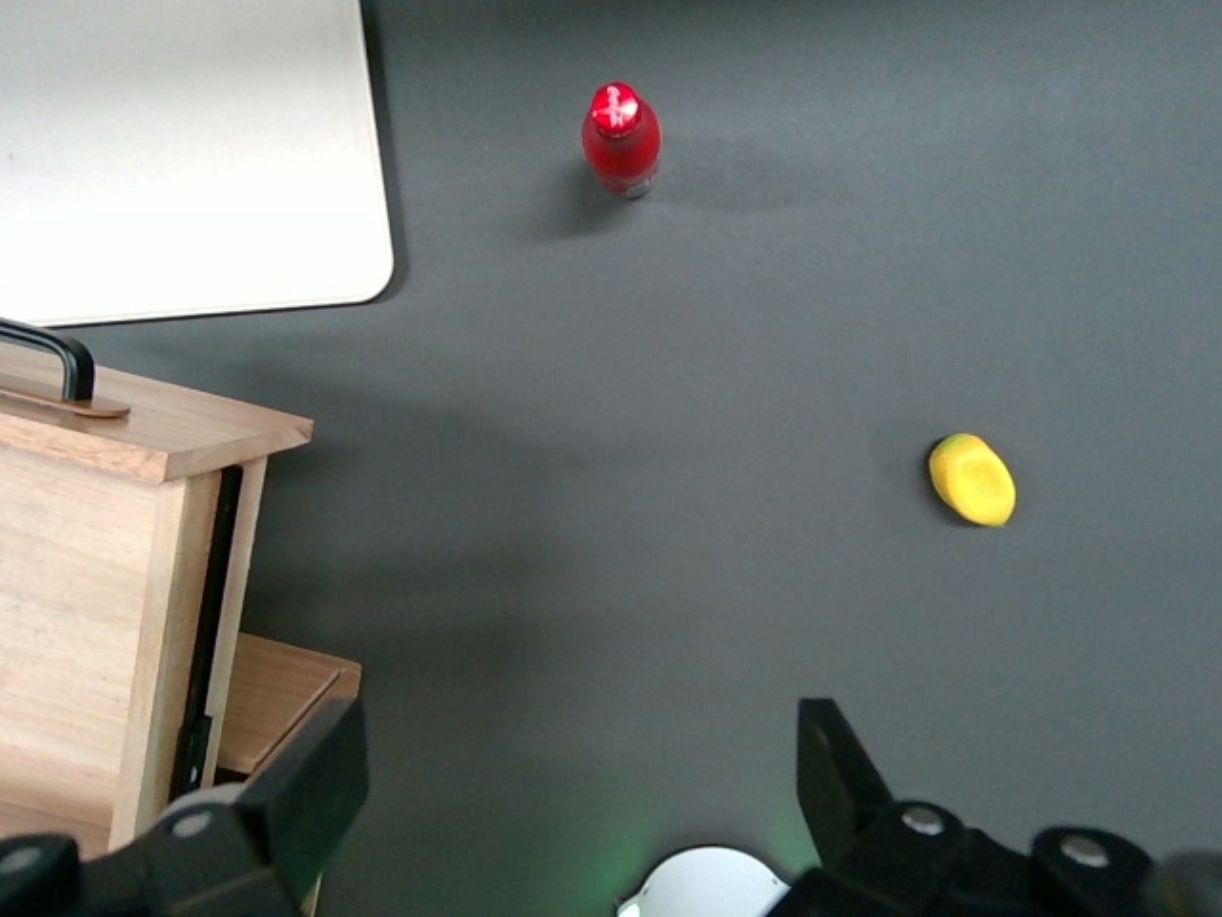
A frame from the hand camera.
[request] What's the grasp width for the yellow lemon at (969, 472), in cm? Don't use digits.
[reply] five centimetres
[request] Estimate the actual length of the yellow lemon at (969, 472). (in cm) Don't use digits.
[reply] eight centimetres
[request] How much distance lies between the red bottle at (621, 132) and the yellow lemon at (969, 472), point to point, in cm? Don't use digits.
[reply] thirty-nine centimetres
